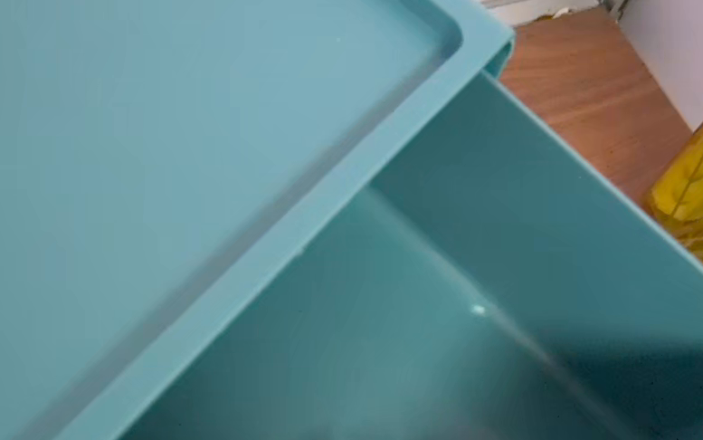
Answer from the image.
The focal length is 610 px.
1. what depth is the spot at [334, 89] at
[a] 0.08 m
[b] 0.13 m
b
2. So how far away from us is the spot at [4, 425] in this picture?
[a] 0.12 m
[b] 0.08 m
b
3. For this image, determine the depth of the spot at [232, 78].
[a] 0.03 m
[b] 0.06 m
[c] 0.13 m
c
